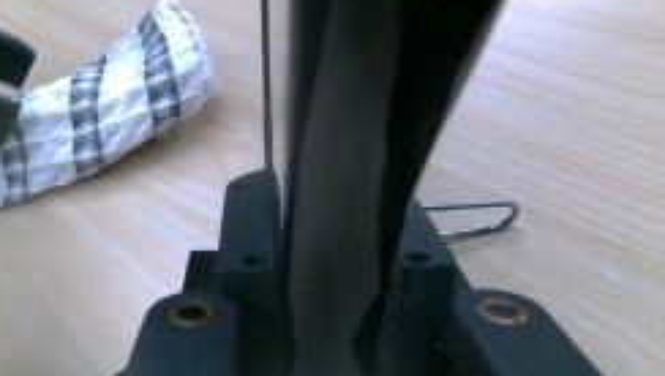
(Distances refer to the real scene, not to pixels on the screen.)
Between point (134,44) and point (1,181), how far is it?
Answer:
8.7 centimeters
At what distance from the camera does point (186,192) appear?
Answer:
24.5 centimeters
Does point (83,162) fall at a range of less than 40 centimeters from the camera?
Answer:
yep
